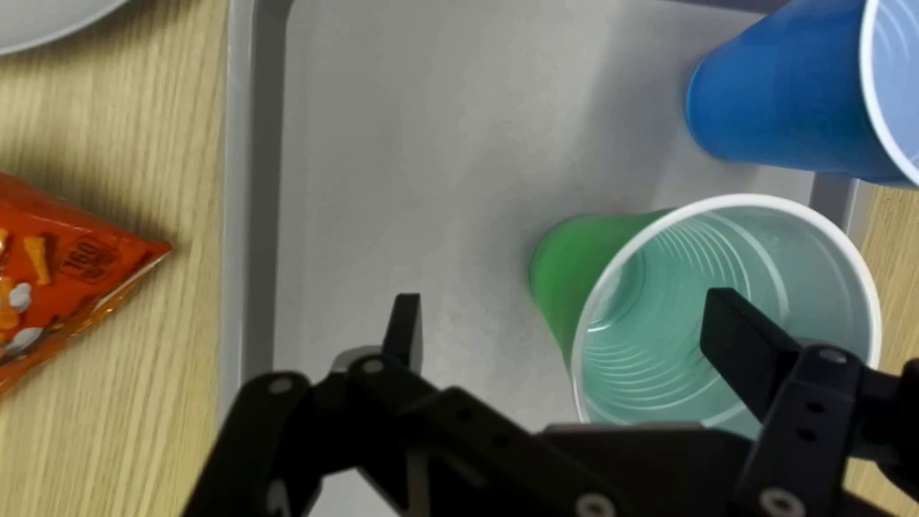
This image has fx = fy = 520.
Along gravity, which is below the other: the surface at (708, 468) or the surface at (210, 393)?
The surface at (210, 393)
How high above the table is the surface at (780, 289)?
3.6 inches
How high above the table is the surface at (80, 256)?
1.2 inches
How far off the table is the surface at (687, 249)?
1.6 inches
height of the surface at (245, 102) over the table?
0.6 inches
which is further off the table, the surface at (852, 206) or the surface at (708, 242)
The surface at (708, 242)
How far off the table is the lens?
9.9 inches
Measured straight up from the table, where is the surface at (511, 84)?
0.0 inches
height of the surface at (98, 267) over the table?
1.1 inches
